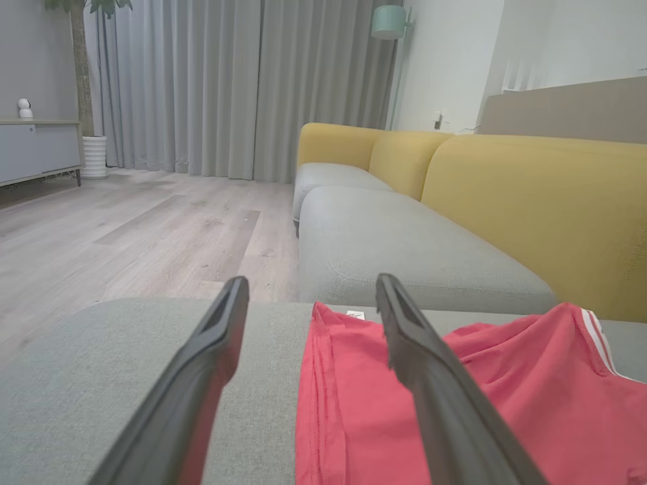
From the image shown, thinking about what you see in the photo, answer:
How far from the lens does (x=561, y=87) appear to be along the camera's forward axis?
1325mm

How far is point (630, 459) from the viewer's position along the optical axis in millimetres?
261

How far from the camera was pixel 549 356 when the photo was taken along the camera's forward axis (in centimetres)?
34.2

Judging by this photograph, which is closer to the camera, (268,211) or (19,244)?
(19,244)

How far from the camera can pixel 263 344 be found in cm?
38.0

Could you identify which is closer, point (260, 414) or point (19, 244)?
point (260, 414)

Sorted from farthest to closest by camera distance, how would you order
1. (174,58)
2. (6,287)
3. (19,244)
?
(174,58) → (19,244) → (6,287)

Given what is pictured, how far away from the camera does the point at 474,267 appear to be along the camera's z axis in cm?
79.1

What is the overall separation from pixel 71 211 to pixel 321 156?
1926 millimetres

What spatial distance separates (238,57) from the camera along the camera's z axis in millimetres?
3474

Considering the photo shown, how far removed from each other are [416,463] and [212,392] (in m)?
0.243

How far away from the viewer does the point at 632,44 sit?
131.5 cm

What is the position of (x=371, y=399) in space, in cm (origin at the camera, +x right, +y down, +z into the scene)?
(4.5, 14.9, 30.6)

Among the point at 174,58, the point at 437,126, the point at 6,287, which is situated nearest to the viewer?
the point at 6,287

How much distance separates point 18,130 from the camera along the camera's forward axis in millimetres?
1937

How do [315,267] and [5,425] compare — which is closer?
[5,425]

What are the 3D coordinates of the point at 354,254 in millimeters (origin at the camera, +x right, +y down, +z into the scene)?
(73, 30, 786)

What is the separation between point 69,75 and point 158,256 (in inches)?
101.39

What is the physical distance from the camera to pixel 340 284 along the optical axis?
2.337 feet

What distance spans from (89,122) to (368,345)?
3.649 metres

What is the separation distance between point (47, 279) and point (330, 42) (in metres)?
3.456

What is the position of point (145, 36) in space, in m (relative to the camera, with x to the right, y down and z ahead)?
(-1.806, -2.101, 3.288)

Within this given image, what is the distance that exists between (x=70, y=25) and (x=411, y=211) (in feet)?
11.286
